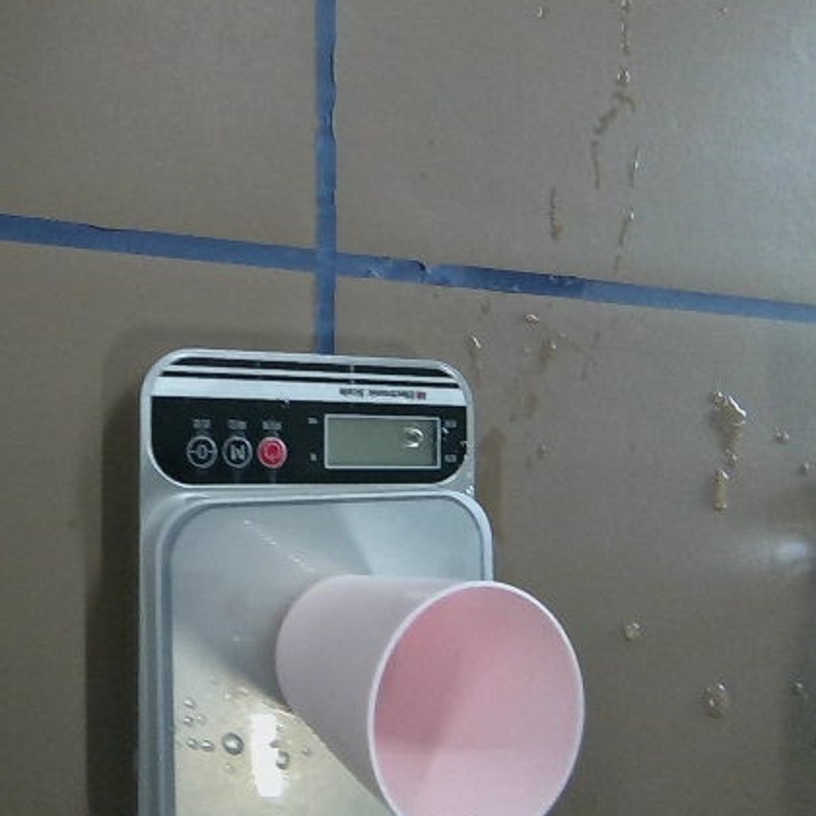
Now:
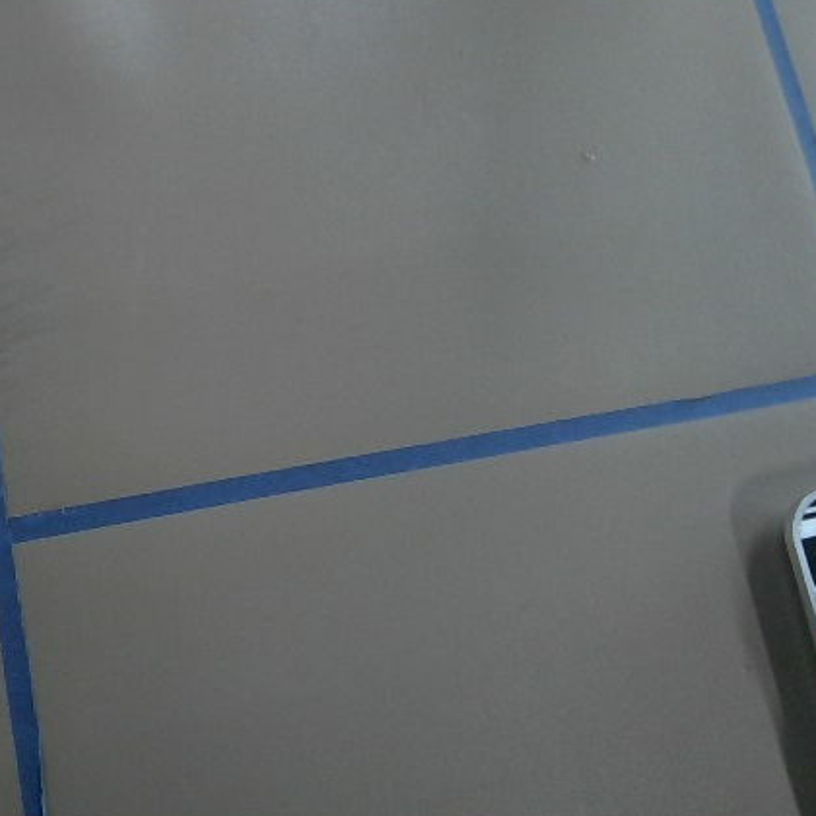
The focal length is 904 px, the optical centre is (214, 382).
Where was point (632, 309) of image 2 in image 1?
[58, 113]
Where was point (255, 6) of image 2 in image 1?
out of view
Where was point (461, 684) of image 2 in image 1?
out of view
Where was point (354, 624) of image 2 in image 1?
out of view
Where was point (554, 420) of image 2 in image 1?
out of view
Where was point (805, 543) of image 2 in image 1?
[155, 400]
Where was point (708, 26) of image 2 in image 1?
out of view
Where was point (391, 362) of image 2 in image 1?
out of view
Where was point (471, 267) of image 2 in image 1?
out of view
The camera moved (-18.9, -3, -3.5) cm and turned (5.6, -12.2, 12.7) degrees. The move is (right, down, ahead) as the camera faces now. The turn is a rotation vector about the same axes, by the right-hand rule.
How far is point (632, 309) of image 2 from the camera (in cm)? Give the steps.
Match in image 1: (58, 113)
Lens distortion: small
Corrected for the turn = (58, 113) rotated by (-5.6, 12.2, -12.7) degrees = (209, 229)
Parallax in x = 209 − 632 = -423 px
Pixels from centre = 209 − 214 = -5 px
Depth = (focal length × move right − pixels from centre × move ahead) / parallax = (904 × (-18.9) − (-5) × (-3.5)) / (-423) = (-17085.6 − 17.5) / (-423) = -17103.1 / (-423) = 40.4 cm
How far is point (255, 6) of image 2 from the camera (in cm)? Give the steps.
Match in image 1: out of view, so can't triangulate
Depth by eye ≈ 40.7 cm
